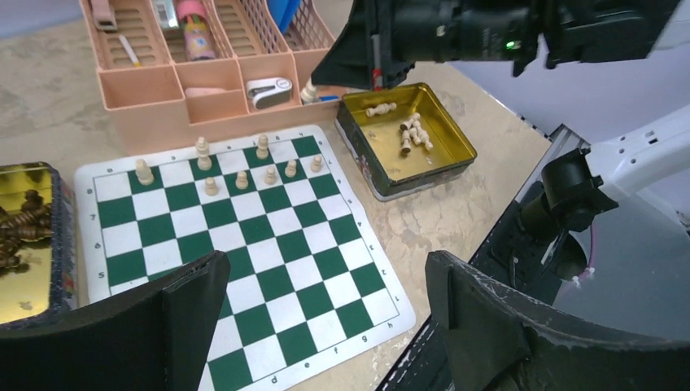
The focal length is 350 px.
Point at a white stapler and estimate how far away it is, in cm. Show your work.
Location: (269, 91)
Endpoints: (247, 95), (291, 90)
Size in the image = sqrt((291 - 247)^2 + (95 - 90)^2) = 44 px
True size ≈ 6.4 cm
Distance from the camera = focal length * true size / size in the image = 350 * 6.4 / 44 = 50.9 cm
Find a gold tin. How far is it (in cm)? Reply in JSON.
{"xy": [396, 183], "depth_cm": 48.2}
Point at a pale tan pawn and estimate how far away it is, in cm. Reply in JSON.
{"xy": [145, 174], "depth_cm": 42.7}
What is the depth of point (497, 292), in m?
0.097
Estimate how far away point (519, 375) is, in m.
0.074
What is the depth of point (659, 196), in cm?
66.6
